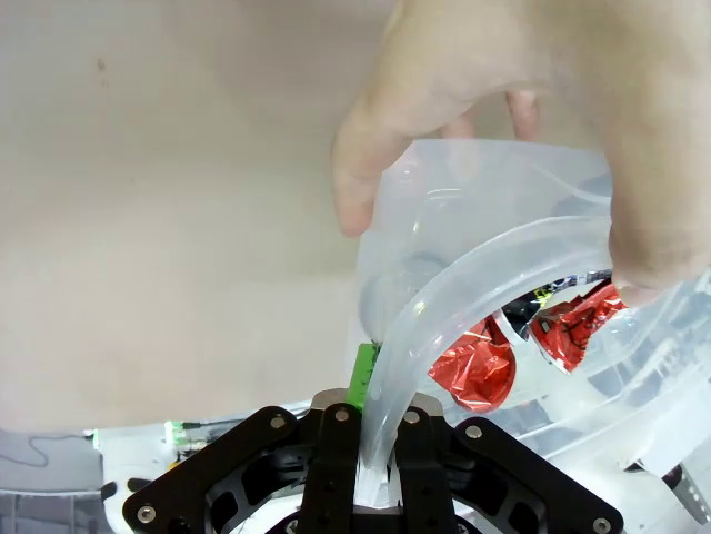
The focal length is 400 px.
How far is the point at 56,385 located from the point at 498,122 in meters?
0.541

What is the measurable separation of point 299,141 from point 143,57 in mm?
131

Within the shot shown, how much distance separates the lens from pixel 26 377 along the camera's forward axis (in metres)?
0.336

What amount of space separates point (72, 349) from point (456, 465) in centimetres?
39.6

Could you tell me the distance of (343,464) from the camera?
9.5 centimetres

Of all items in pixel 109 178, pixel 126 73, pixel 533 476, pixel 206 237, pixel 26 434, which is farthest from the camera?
pixel 26 434

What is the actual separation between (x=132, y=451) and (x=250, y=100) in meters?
0.542

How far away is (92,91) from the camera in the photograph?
0.689ft

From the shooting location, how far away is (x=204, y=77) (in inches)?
9.22

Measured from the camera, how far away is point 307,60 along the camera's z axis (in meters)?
0.249

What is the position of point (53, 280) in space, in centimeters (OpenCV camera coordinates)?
(-26.6, 0.7, 28.4)

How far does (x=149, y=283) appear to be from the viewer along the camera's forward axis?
1.056 ft

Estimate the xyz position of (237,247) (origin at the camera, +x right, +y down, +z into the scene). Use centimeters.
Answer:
(-10.0, -2.1, 32.9)

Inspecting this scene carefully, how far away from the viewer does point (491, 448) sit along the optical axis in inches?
3.97

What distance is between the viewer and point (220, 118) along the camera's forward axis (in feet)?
0.843

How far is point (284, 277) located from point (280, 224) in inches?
2.30

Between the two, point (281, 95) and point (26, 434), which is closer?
point (281, 95)

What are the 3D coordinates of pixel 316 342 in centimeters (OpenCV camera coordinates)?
(-4.4, 7.6, 43.8)

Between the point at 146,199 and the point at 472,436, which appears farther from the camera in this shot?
the point at 146,199

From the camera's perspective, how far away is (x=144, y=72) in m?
0.217

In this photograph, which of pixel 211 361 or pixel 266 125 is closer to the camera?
pixel 266 125

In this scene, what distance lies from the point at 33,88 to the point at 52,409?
0.387 metres

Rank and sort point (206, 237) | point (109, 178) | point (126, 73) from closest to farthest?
point (126, 73)
point (109, 178)
point (206, 237)
